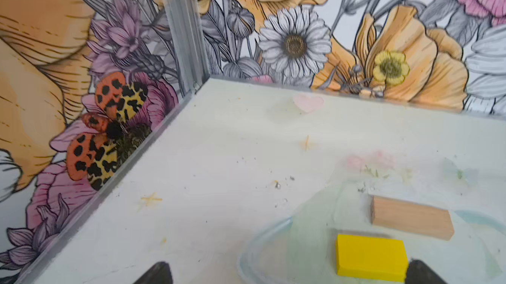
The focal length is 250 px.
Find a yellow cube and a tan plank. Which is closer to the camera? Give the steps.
Yellow cube: at (370, 257), depth ≈ 22.4 cm
Tan plank: at (400, 215), depth ≈ 25.7 cm
Depths: 22.4 < 25.7
Closer to the camera: yellow cube
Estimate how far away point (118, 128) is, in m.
0.355
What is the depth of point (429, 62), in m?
0.414
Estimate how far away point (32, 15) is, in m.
0.238
